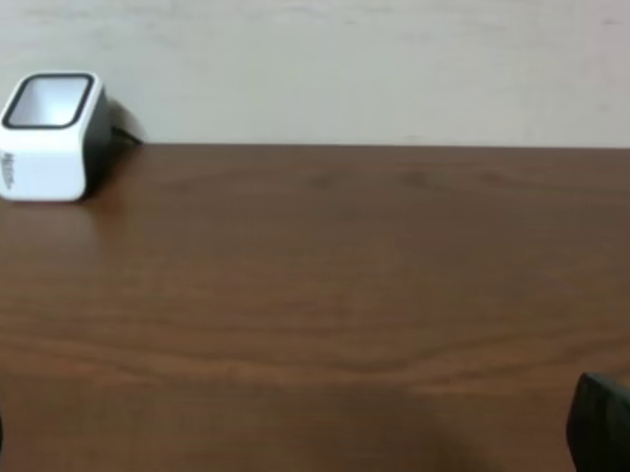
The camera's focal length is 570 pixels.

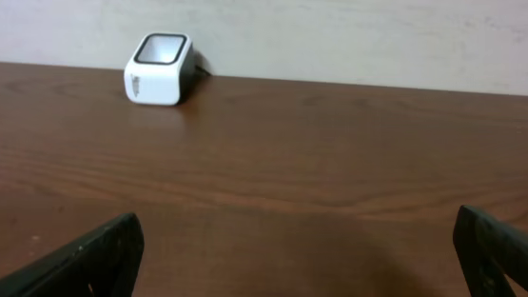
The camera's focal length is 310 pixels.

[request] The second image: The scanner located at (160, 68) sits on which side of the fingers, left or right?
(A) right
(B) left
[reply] (B)
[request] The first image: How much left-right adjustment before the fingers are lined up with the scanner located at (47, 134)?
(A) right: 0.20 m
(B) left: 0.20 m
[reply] (B)
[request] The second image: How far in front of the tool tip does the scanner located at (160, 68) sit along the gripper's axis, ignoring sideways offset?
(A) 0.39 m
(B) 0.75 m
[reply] (A)
